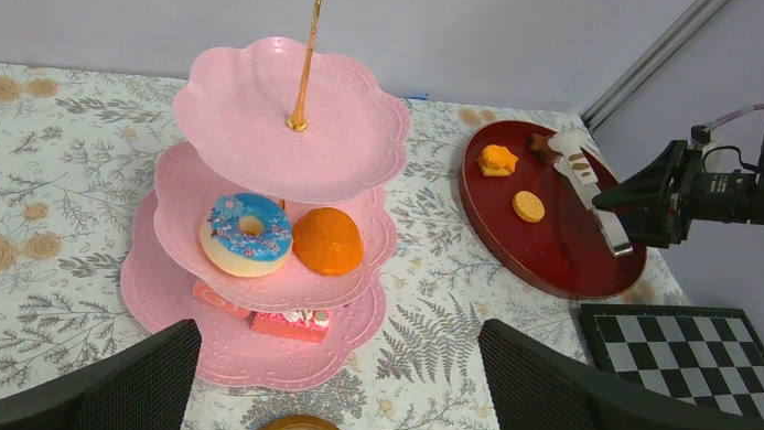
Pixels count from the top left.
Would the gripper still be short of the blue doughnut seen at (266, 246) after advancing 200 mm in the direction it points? nope
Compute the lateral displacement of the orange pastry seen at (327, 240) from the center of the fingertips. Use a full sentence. Centering the tool tip on the orange pastry seen at (327, 240) calls for a sideways translation of 14 mm left.
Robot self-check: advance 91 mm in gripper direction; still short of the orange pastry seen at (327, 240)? yep
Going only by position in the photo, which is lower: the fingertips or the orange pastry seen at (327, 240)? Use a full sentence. In the photo, the fingertips appear lower than the orange pastry seen at (327, 240).
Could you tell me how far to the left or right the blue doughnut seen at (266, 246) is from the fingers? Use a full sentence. The lateral shift required before the jaws line up with the blue doughnut seen at (266, 246) is 58 mm left.
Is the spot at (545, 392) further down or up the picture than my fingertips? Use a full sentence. The spot at (545, 392) is further down in the picture.
